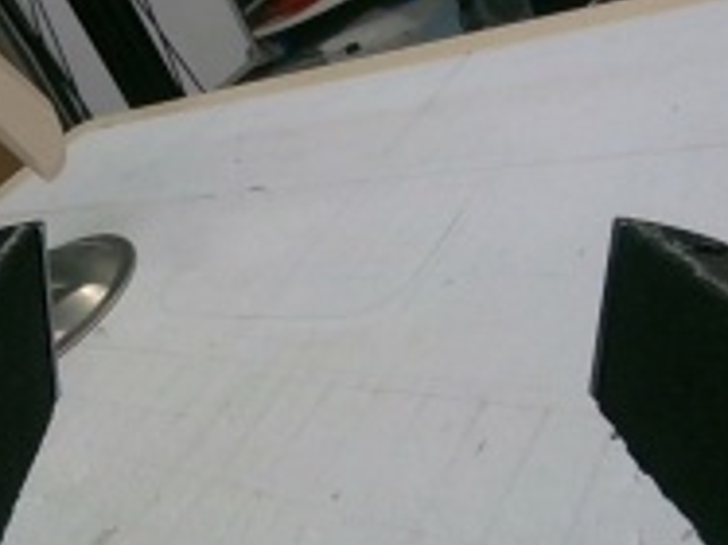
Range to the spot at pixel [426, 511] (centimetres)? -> 23.5 cm.
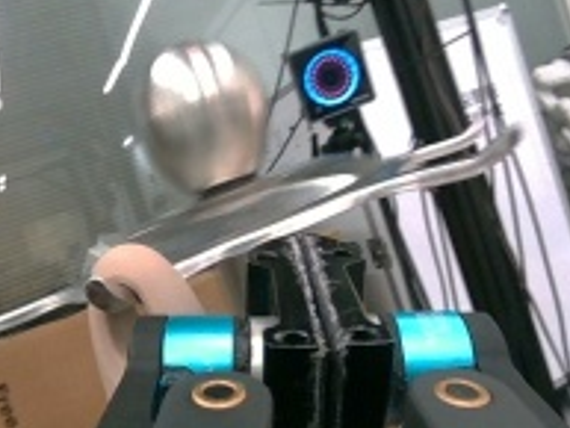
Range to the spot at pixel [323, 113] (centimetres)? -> 117.6 cm.
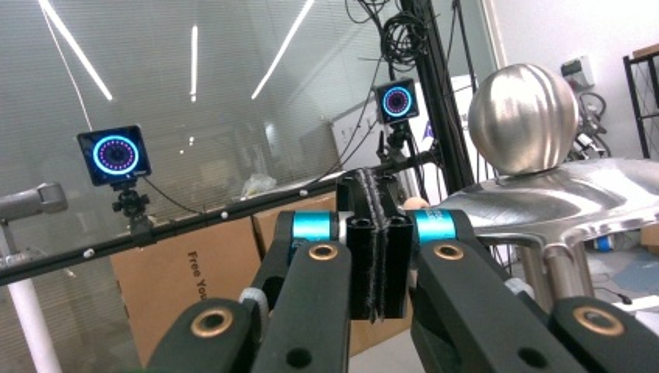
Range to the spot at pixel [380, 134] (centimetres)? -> 127.9 cm.
